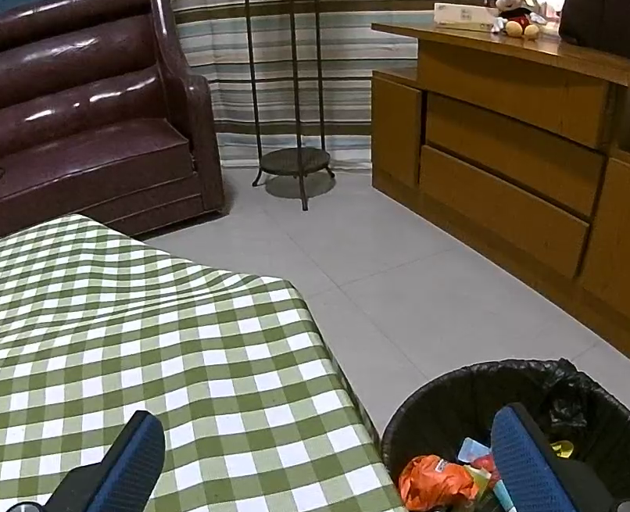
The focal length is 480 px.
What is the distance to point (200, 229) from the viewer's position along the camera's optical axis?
1.735 metres

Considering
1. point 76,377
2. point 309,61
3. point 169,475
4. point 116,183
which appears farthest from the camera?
point 309,61

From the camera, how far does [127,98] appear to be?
5.932ft

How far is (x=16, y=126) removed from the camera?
162.6 cm

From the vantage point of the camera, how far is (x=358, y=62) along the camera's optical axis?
6.161ft

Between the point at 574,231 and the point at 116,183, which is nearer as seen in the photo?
the point at 574,231

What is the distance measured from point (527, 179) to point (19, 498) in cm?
128.8

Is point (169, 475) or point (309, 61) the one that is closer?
point (169, 475)

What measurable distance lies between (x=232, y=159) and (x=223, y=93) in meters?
0.316

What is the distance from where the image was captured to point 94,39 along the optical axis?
1.772 m

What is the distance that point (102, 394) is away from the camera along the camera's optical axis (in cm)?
27.6

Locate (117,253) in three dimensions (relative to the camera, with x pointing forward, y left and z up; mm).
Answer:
(483, 211, 5)

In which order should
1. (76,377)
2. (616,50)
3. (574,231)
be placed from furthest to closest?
(616,50)
(574,231)
(76,377)

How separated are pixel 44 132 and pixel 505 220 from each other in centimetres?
173.3

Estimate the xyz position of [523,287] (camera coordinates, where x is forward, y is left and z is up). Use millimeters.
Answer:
(1329, -617, -86)

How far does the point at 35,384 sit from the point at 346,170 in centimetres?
192.8

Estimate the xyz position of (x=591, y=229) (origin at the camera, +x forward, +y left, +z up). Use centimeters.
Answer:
(105.6, -68.7, 7.7)

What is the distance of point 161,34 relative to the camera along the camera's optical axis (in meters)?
1.832

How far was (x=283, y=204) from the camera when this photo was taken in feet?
6.134

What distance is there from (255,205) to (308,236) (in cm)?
34.1

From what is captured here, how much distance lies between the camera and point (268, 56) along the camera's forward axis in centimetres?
189.9

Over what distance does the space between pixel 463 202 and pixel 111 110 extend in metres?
1.413

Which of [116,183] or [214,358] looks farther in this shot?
[116,183]
